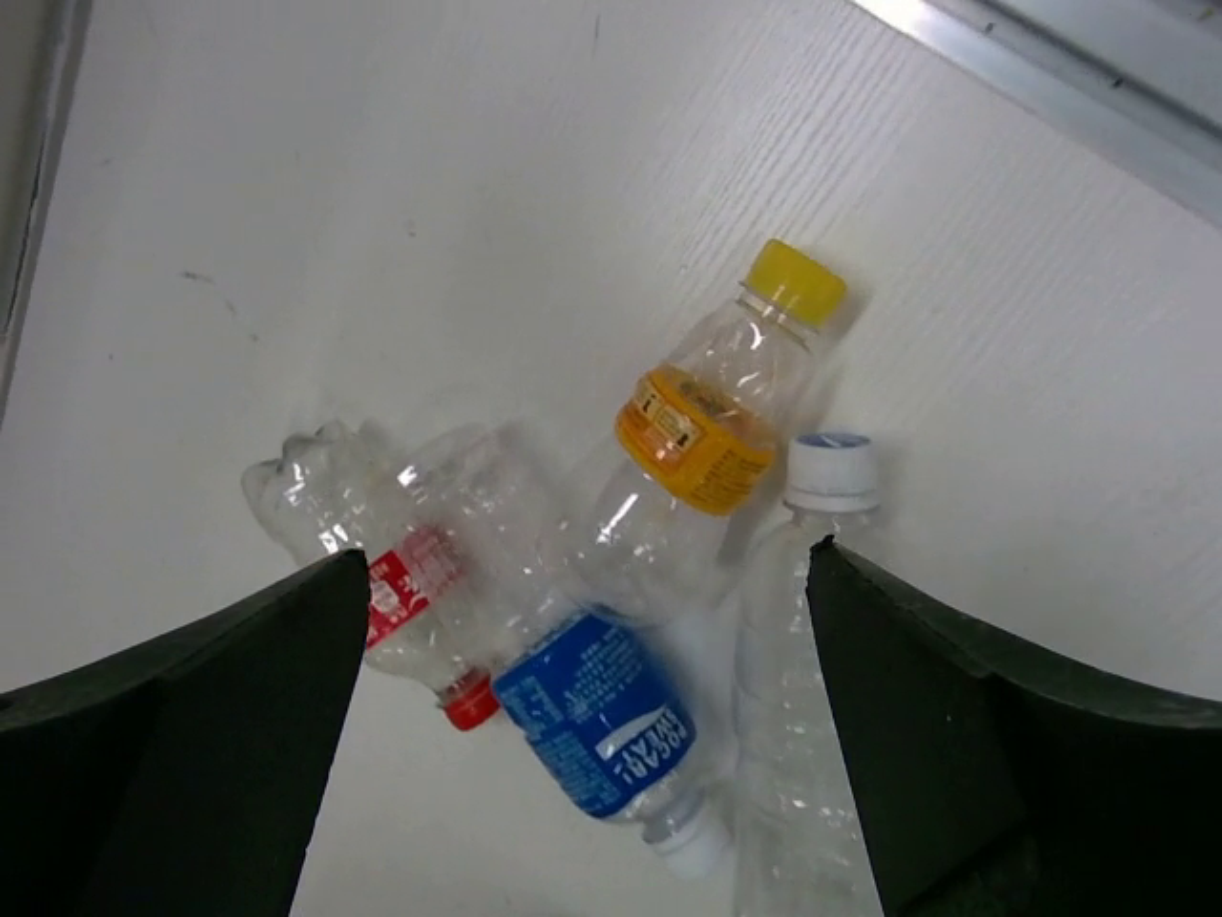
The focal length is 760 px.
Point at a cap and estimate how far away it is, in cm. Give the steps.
Location: (783, 276)
Edges: (756, 260), (835, 307)
Size in pixels = sqrt((835 - 756)^2 + (307 - 260)^2) = 92 px
Physical size ≈ 3.0 cm
Depth = focal length * physical size / size in pixels = 760 * 3.0 / 92 = 24.8 cm
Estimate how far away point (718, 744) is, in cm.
33.4
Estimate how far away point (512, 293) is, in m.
0.327
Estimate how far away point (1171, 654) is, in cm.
25.5
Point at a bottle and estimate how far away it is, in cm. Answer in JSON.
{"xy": [804, 864], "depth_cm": 32.8}
